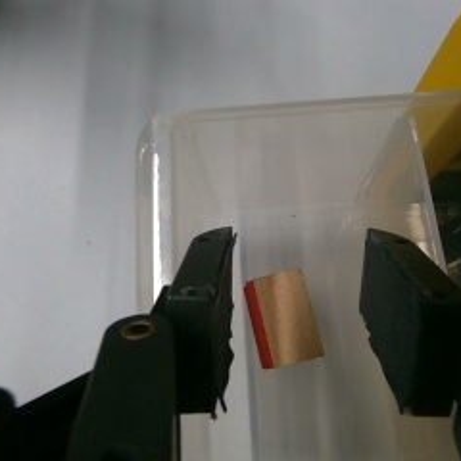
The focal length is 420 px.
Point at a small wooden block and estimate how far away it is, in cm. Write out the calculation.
Position in the image: (281, 312)
Endpoints: (272, 275), (294, 362)
Apparent size = sqrt((294 - 272)^2 + (362 - 275)^2) = 90 px
Actual size ≈ 3.5 cm
Distance = focal length * actual size / apparent size = 420 * 3.5 / 90 = 16.3 cm
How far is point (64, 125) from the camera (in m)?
0.232
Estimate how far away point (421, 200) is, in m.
0.110
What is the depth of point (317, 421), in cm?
18.9
